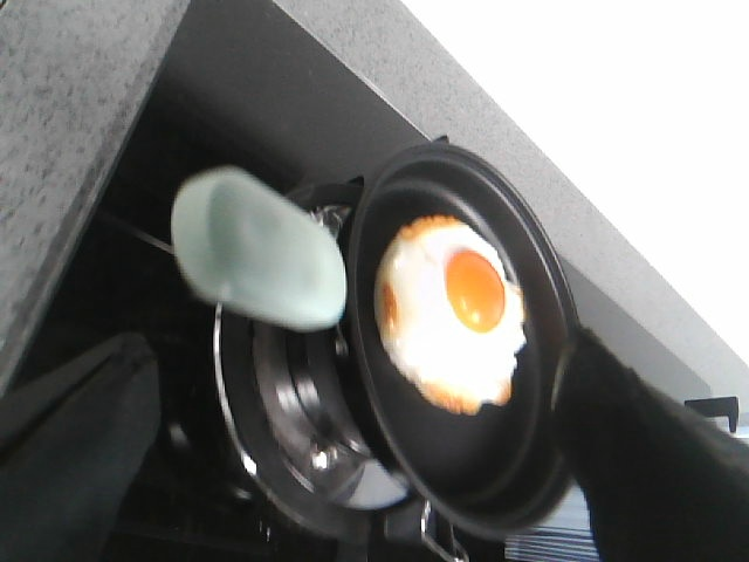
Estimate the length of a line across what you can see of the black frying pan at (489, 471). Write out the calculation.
Real size ≈ 16.4 cm
Opposite edges: (415, 147), (518, 528)
Size in the image = √((518 - 415)² + (528 - 147)²) = 395 px
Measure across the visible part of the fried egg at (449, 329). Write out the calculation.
Real size ≈ 9.3 cm
Opposite edges: (445, 216), (453, 410)
Size in the image = √((453 - 445)² + (410 - 216)²) = 194 px
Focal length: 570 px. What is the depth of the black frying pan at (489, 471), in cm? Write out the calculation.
Depth = focal length × real size / size in the image = 570 × 16.4 / 395 = 23.7 cm
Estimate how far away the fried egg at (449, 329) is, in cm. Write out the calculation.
Depth = focal length × real size / size in the image = 570 × 9.3 / 194 = 27.3 cm
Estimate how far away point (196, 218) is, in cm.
12.8
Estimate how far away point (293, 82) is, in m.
0.33
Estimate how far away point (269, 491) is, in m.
0.25
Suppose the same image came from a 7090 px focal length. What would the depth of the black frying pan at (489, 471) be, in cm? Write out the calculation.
Depth = focal length × real size / size in the image = 7090 × 16.4 / 395 = 294.4 cm
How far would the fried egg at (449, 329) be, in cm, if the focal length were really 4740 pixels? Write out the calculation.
Depth = focal length × real size / size in the image = 4740 × 9.3 / 194 = 227.2 cm
